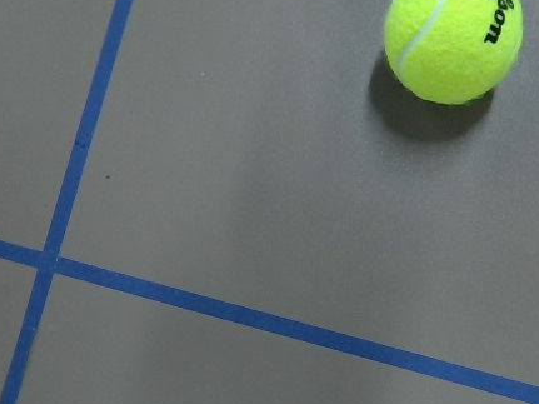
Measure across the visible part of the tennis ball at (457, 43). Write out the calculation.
Real size ≈ 6.6 cm
Edge pixels: (384, 43), (520, 43)
Size in pixels = 520 − 384 = 136 px
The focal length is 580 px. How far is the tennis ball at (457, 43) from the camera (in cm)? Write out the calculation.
Depth = focal length × real size ÷ size in pixels = 580 × 6.6 ÷ 136 = 28.1 cm
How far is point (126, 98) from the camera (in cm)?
34.0
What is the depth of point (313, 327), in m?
0.329
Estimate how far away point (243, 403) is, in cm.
33.0
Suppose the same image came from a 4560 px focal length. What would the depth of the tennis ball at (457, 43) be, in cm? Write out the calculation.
Depth = focal length × real size ÷ size in pixels = 4560 × 6.6 ÷ 136 = 221.3 cm
